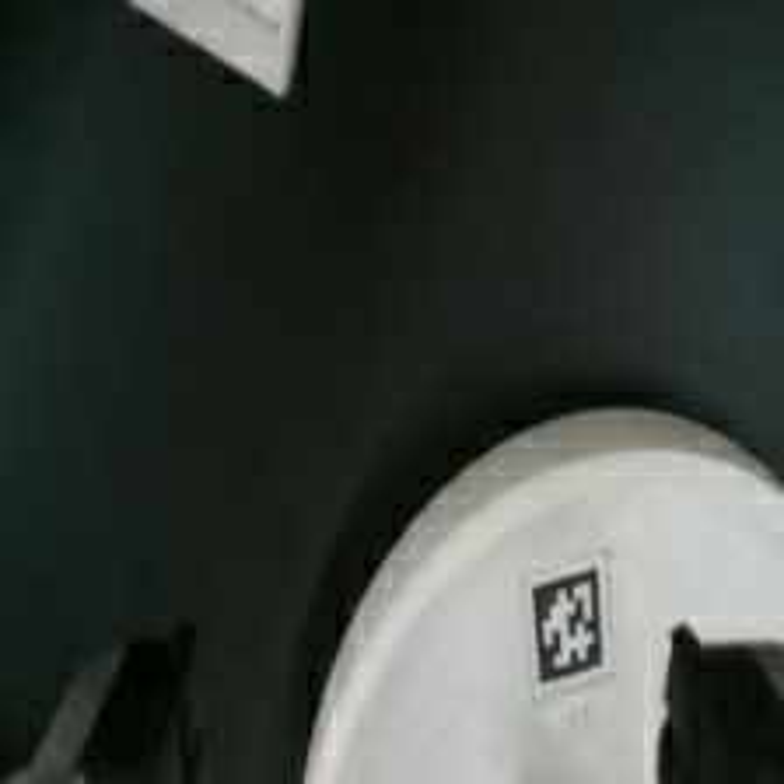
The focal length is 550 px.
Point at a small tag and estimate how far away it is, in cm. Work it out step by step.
Pixel: (568, 610)
Edge pixels: (529, 628), (609, 622)
Span in pixels = sqrt((609 - 529)^2 + (628 - 622)^2) = 80 px
Real span ≈ 2.6 cm
Depth = focal length * real span / span in pixels = 550 * 2.6 / 80 = 17.9 cm
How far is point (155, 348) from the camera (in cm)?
16.0
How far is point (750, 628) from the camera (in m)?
0.177
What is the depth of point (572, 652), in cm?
17.8
